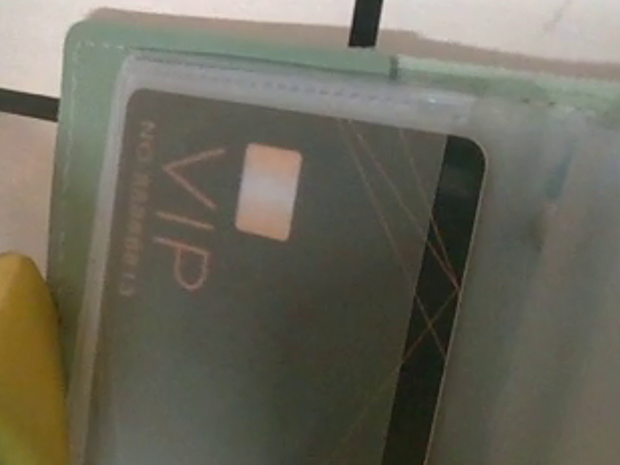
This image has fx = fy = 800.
Can you measure the surface at <318, 395> to the green card holder at <241, 53>?
=> I'd say 1.9 in.
Estimate how far from the lens the green card holder at <241, 53> is.
=> That's 4.4 in.
Distance from camera: which is greater, the surface at <318, 395> or the surface at <65, 325>?
=> The farther one is the surface at <65, 325>.
